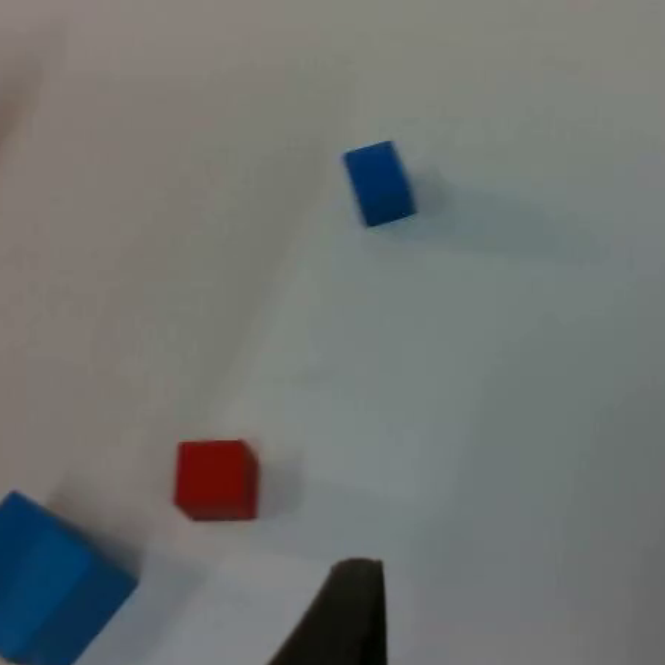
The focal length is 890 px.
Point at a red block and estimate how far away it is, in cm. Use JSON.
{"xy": [217, 477], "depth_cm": 38.2}
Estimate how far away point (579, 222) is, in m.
0.459
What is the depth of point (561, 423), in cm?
41.1
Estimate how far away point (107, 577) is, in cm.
37.0
